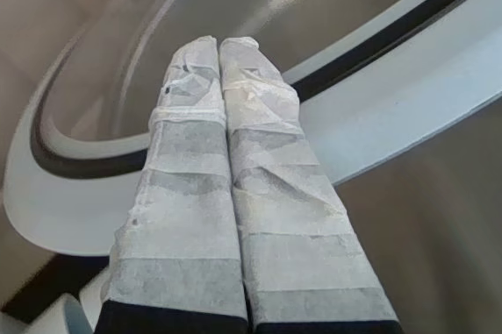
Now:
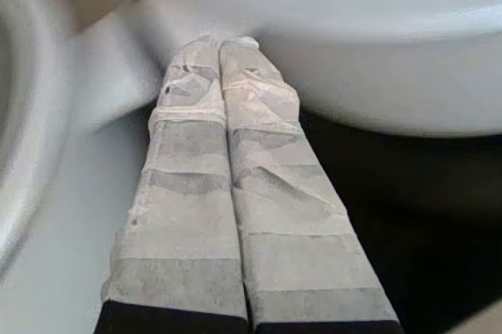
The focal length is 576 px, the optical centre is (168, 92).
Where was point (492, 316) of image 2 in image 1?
out of view
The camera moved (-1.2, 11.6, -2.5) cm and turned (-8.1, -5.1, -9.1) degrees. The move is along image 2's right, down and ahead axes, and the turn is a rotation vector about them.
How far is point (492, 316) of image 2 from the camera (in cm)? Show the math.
Match in image 1: out of view, so can't triangulate
Estimated depth ≈ 25.8 cm
